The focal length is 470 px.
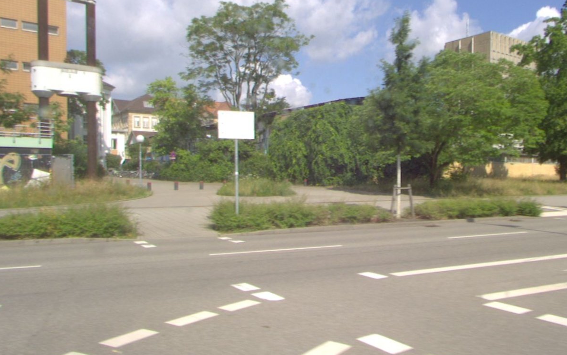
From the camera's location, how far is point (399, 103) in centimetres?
1556

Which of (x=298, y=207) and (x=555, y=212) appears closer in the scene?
(x=298, y=207)

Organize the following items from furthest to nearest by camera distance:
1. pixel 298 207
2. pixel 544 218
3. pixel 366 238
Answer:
1. pixel 544 218
2. pixel 298 207
3. pixel 366 238

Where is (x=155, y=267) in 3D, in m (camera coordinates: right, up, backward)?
(-2.20, -1.50, -8.42)

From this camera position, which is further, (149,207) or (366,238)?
(149,207)

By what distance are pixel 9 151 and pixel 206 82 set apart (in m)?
27.4

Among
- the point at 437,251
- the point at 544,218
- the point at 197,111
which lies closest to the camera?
the point at 437,251

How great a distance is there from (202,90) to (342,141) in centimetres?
1922

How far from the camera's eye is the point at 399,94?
49.9 feet

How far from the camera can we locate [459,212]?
633 inches

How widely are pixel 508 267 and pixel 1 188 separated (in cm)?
1955

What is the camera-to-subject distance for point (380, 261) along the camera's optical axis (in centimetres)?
858

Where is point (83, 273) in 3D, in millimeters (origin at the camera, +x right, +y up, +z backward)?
(-3220, -1504, -7972)

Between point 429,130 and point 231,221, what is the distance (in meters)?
7.31

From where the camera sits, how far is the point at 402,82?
50.9 feet

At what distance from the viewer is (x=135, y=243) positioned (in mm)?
11570

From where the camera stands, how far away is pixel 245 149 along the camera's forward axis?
46.2 metres

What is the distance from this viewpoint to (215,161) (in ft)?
152

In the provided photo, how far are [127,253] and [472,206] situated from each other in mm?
11823

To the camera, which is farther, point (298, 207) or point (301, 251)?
point (298, 207)

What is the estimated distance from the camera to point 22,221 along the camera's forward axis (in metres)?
12.1

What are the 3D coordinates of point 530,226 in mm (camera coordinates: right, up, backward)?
(7967, -1509, -14306)

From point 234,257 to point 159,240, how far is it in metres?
3.55
